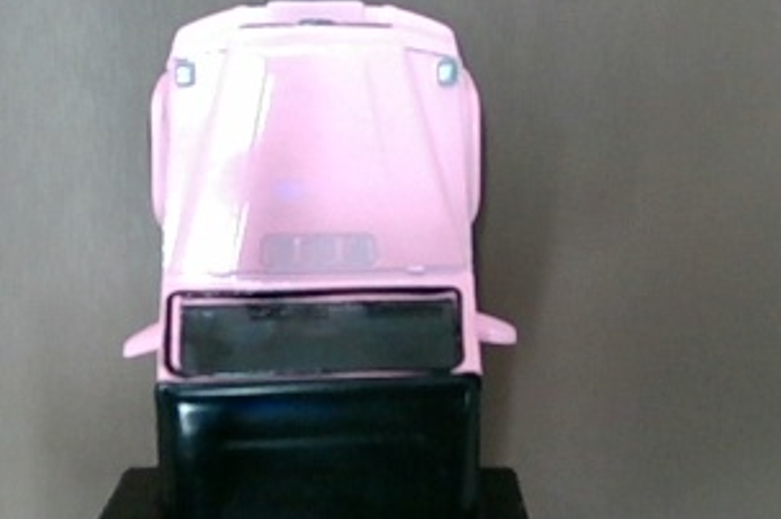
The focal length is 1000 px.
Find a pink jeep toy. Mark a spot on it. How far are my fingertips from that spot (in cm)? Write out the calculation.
Where the fingertips would meet: pixel (318, 518), depth ≈ 16.4 cm
Pink jeep toy: pixel (312, 124), depth ≈ 13.9 cm
Ahead = object depth - fingertip depth = 13.9 - 16.4 = -2.5 cm
Right of the fingertips ≈ 0.1 cm
Down from the fingertips ≈ -6.5 cm
Total distance = sqrt(ahead^2 + right^2 + down^2) = sqrt((-2.5)^2 + 0.1^2 + (-6.5)^2) = 7.0 cm
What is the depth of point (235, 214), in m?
0.14
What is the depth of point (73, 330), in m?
0.17
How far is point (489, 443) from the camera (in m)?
0.18
